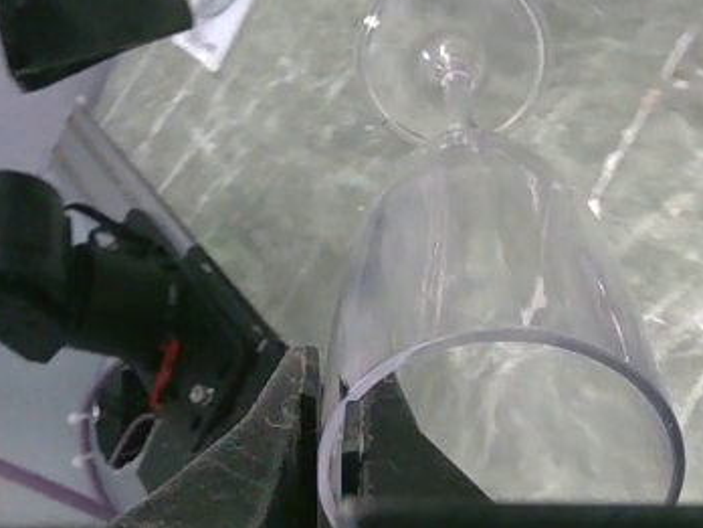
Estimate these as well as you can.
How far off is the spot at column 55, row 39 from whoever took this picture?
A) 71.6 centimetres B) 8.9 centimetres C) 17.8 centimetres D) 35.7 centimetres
D
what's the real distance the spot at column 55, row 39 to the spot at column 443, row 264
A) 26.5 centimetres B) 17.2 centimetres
A
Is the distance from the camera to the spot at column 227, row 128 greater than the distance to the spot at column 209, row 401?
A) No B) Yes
B
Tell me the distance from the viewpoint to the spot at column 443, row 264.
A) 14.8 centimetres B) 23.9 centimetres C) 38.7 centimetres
A
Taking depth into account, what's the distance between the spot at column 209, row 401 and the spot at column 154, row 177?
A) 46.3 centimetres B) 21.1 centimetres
B
